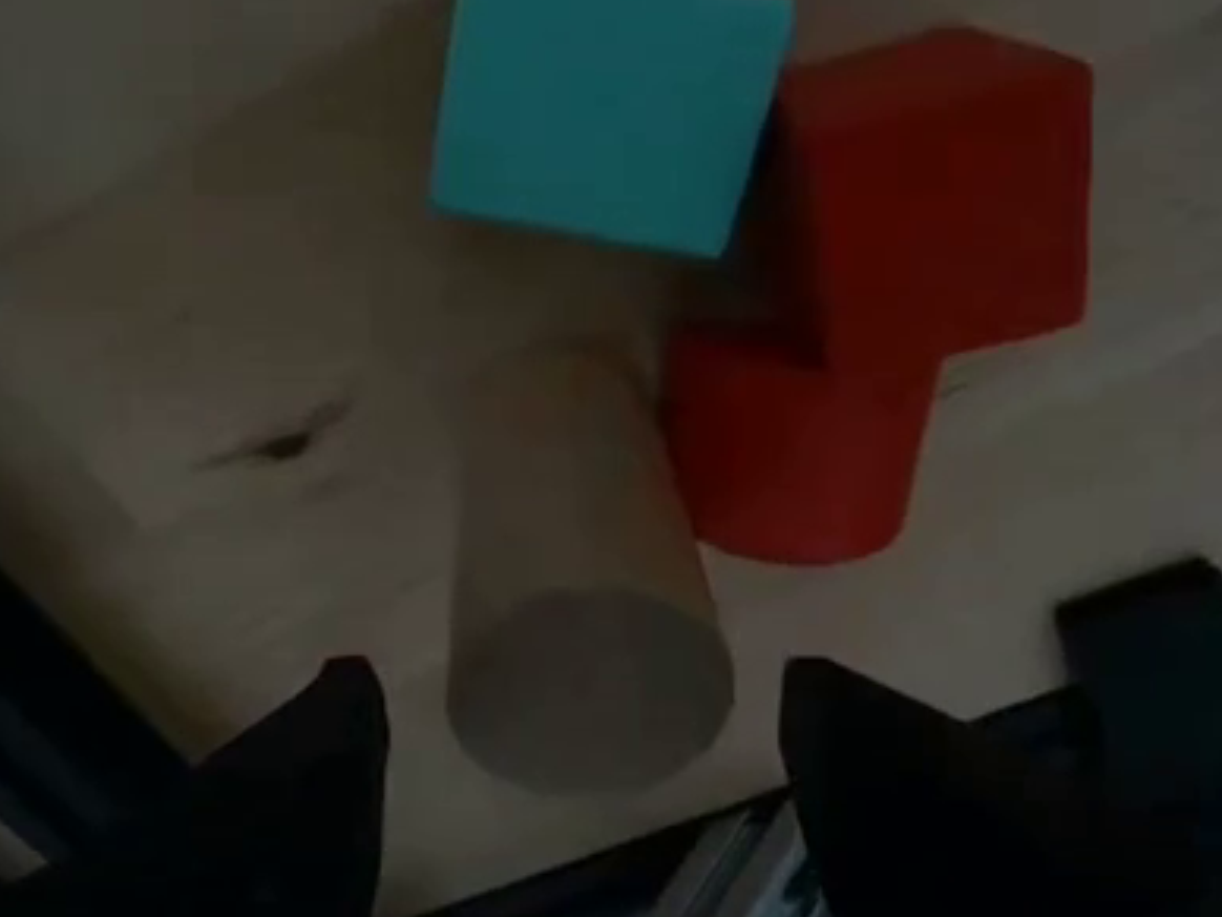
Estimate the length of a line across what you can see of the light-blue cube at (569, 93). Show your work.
Actual size ≈ 3.5 cm
Endpoints: (444, 70), (763, 130)
Apparent size = √((763 - 444)² + (130 - 70)²) = 325 px
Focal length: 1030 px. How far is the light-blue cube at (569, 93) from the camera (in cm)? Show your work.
Distance = focal length · actual size / apparent size = 1030 · 3.5 / 325 = 11.1 cm
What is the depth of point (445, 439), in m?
0.154
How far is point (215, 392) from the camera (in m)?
0.151
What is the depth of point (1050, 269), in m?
0.110
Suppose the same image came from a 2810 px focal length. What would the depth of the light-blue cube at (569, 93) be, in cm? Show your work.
Distance = focal length · actual size / apparent size = 2810 · 3.5 / 325 = 30.3 cm
